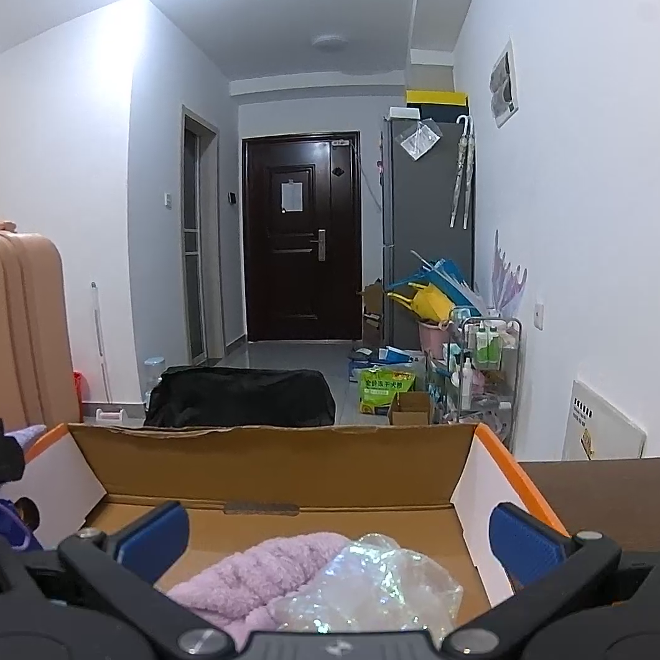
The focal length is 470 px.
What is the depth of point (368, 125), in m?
3.950
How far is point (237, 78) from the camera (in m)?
3.603
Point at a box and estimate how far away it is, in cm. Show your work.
Location: (413, 407)
Edges: (389, 408), (432, 408)
Apparent size = 432 - 389 = 43 px
Actual size: about 19.8 cm
Depth = focal length * actual size / apparent size = 470 * 19.8 / 43 = 216.4 cm
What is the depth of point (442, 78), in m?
2.832
